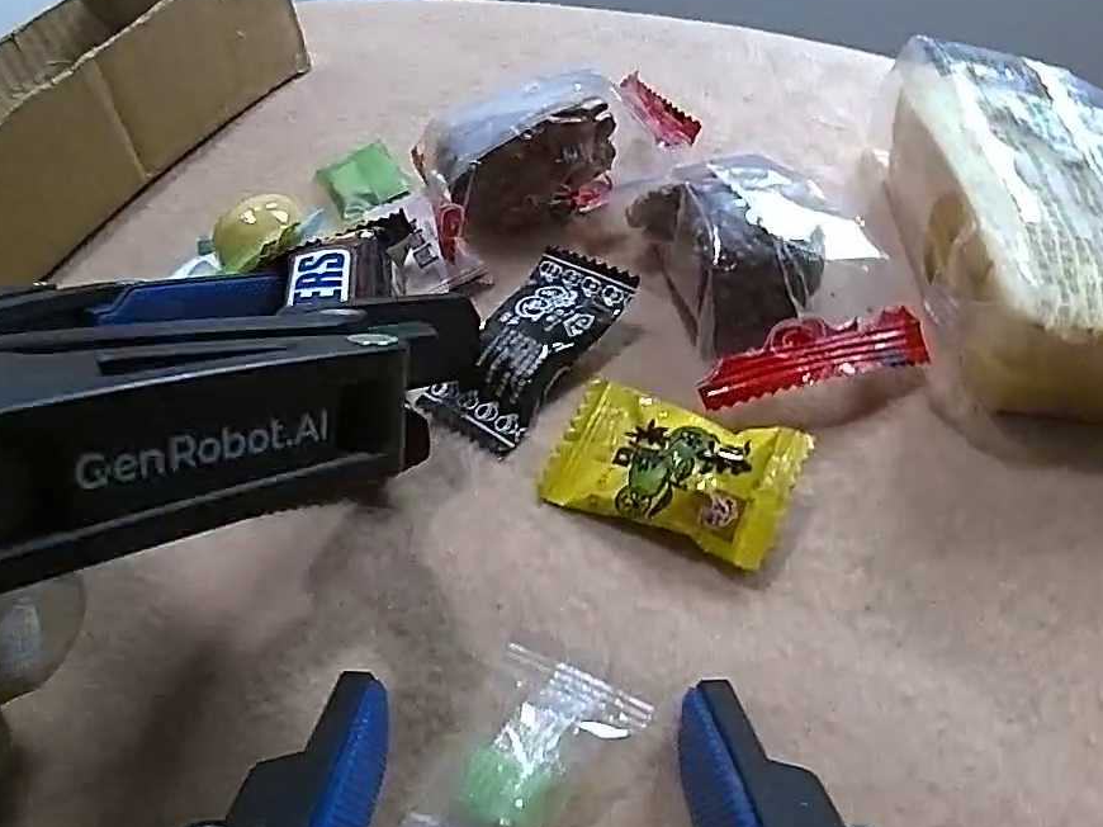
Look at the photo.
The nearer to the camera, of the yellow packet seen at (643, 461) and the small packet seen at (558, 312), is the yellow packet.
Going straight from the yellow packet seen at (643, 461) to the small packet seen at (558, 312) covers 2 in.
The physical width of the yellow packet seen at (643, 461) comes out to 1 in.
